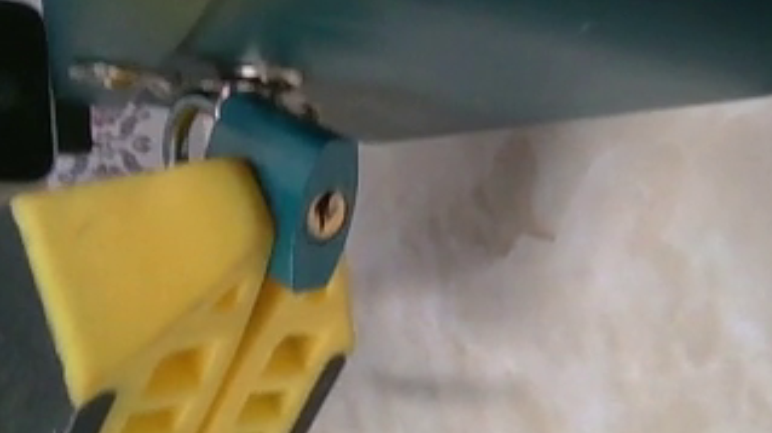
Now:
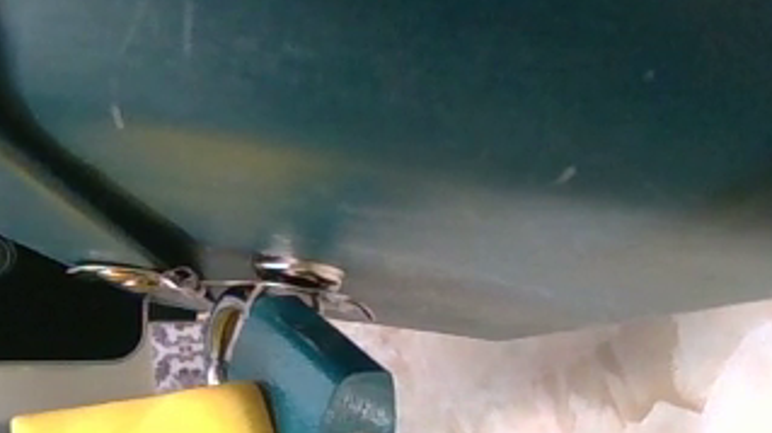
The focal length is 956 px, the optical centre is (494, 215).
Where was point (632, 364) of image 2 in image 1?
[500, 201]
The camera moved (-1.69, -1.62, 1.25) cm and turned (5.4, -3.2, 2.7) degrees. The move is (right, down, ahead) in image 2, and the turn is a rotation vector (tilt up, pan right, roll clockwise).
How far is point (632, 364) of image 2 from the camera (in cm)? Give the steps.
Same point in image 1: (500, 201)
Lens distortion: small
With the camera's turn undone = (500, 201) rotated by (-5.4, 3.2, -2.7) degrees = (555, 290)
Disparity in x = 555 - 632 = -77 px
Pixels from centre = 555 - 494 = 61 px
Depth = (focal length * move right - pixels from centre * move ahead) / disparity = (956 * (-1.69) - 61 * 1.25) / (-77) = (-1615.64 - 76.25) / (-77) = -1691.89 / (-77) = 22.0 cm
